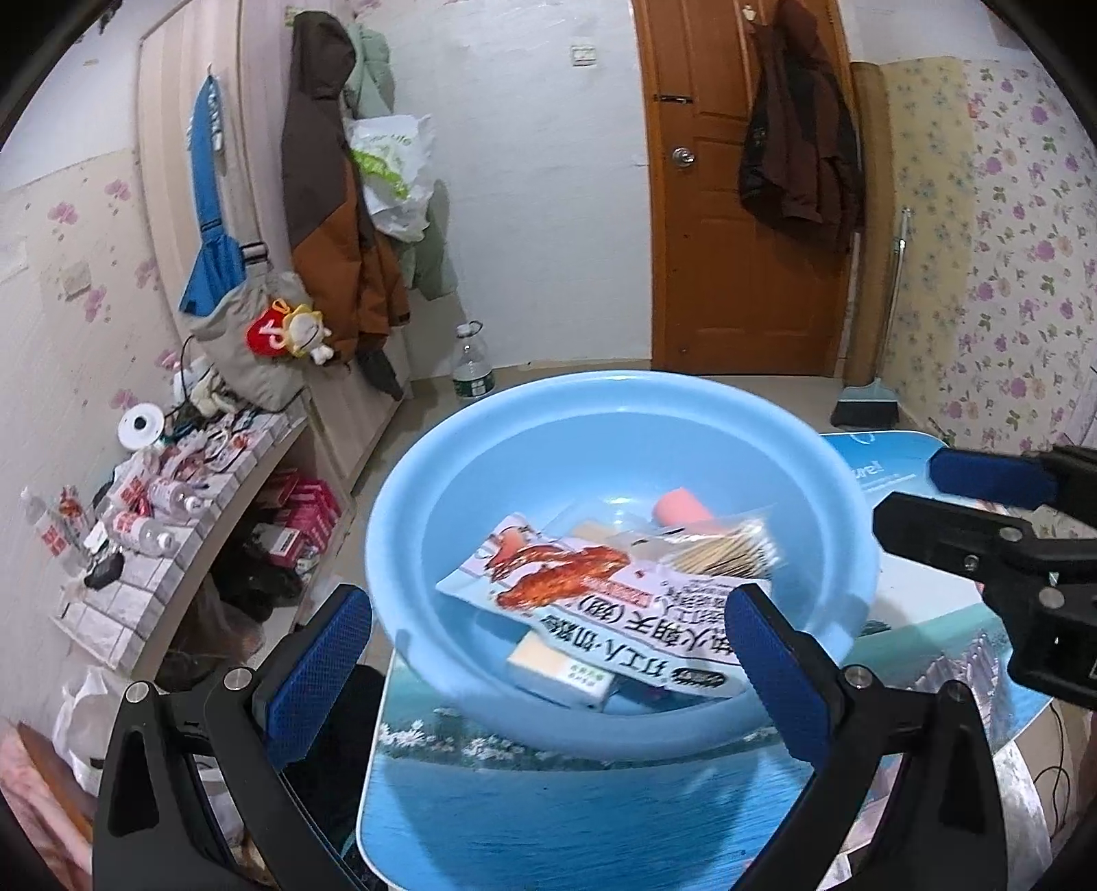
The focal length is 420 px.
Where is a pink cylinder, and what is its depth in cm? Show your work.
Pixel: (679, 511)
Opposite edges: (653, 511), (702, 504)
Apparent size = sqrt((702 - 653)^2 + (511 - 504)^2) = 49 px
Real size: about 3.4 cm
Depth = focal length * real size / apparent size = 420 * 3.4 / 49 = 29.1 cm
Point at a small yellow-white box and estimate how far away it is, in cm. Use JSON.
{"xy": [559, 676], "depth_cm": 15.8}
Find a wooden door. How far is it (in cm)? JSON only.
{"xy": [733, 210], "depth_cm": 122.4}
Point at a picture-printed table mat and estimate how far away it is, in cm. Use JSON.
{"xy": [549, 809], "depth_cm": 15.1}
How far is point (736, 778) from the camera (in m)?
0.150
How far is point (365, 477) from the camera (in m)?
1.299
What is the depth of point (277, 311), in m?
0.707
